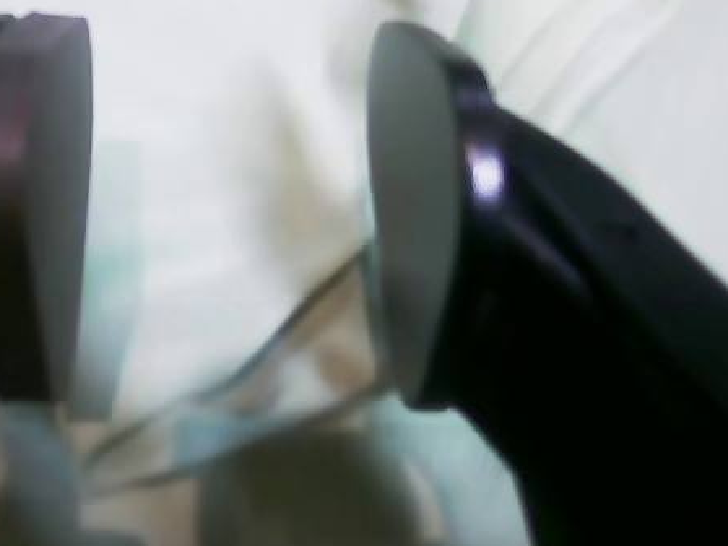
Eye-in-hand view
**Question:** At what distance from the camera does the spot at (720, 67) appear?
**Answer:** Approx. 16.2 centimeters.

**Question:** So how far away from us is the spot at (706, 200) in this picture?
**Answer:** Approx. 16.2 centimeters.

**Question:** Which is further into the scene, the spot at (28, 304) or the spot at (681, 195)?
**Answer:** The spot at (681, 195).

**Question:** Which is closer to the camera if you compare the spot at (606, 57) and the spot at (567, 255)?
**Answer:** The spot at (567, 255).

**Question:** how far away is the spot at (720, 171) from the camera in this shot
**Answer:** Approx. 16.3 centimeters.

